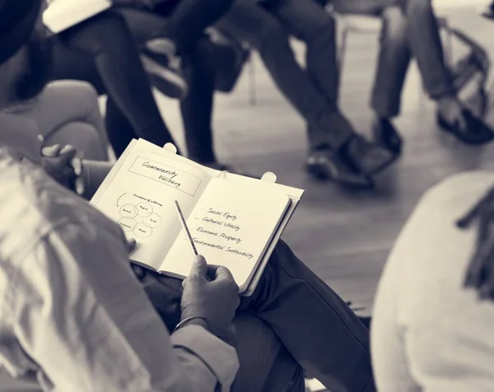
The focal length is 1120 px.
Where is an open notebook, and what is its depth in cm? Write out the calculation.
Position in the image: (205, 208)
Edges: (100, 187), (279, 236)
Apparent size = √((279 − 100)² + (236 − 187)²) = 186 px
Real size ≈ 30.1 cm
Depth = focal length × real size ÷ apparent size = 1120 × 30.1 ÷ 186 = 181.2 cm
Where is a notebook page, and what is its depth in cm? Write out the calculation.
Position in the image: (229, 228)
Edges: (163, 271), (283, 192)
Apparent size = √((283 − 163)² + (271 − 192)²) = 144 px
Real size ≈ 22.9 cm
Depth = focal length × real size ÷ apparent size = 1120 × 22.9 ÷ 144 = 178.1 cm
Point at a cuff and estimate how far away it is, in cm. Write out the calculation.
Position in the image: (209, 352)
Edges: (181, 328), (235, 375)
Apparent size = √((235 − 181)² + (375 − 328)²) = 72 px
Real size ≈ 9.8 cm
Depth = focal length × real size ÷ apparent size = 1120 × 9.8 ÷ 72 = 152.4 cm
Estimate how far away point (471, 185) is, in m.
1.289
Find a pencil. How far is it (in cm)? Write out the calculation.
Position in the image: (186, 229)
Edges: (175, 200), (196, 255)
Apparent size = √((196 − 175)² + (255 − 200)²) = 59 px
Real size ≈ 9.2 cm
Depth = focal length × real size ÷ apparent size = 1120 × 9.2 ÷ 59 = 174.6 cm
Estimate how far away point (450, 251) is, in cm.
125.6
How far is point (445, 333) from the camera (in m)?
1.256
